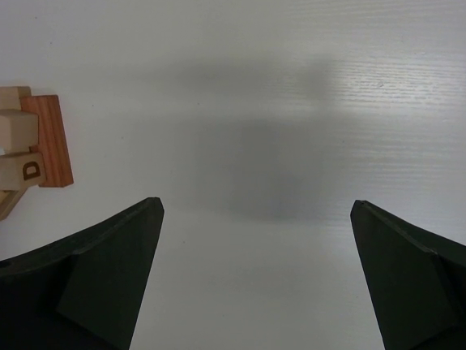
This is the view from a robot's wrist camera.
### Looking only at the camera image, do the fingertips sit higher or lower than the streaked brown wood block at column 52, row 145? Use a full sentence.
In the camera image, the fingertips appear lower than the streaked brown wood block at column 52, row 145.

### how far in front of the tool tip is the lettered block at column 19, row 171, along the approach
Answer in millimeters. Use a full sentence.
The along-axis distance from the fingertips to the lettered block at column 19, row 171 works out to 96 millimeters.

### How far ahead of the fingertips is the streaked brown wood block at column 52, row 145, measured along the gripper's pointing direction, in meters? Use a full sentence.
In the pointing direction, the distance still to close between the jaws and the streaked brown wood block at column 52, row 145 is 0.130 meters.

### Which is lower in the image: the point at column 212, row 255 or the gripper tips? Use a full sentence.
In the image, the point at column 212, row 255 appears lower than the gripper tips.

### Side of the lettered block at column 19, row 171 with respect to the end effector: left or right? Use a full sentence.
For alignment with the lettered block at column 19, row 171, the direction of travel is left.

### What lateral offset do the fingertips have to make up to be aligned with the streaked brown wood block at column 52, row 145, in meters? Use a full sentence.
In the left-right direction, the streaked brown wood block at column 52, row 145 is displaced from the claw by 0.195 meters left.

